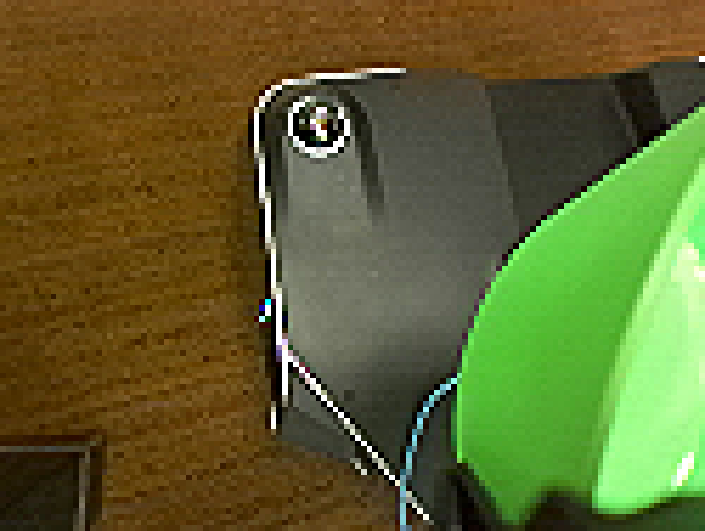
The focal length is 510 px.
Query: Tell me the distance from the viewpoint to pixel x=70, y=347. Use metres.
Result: 0.678
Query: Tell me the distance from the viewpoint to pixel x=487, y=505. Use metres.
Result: 0.107
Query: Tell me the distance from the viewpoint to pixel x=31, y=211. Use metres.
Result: 0.692
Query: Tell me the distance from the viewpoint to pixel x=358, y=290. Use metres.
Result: 0.437
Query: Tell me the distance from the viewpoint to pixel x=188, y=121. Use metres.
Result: 0.731
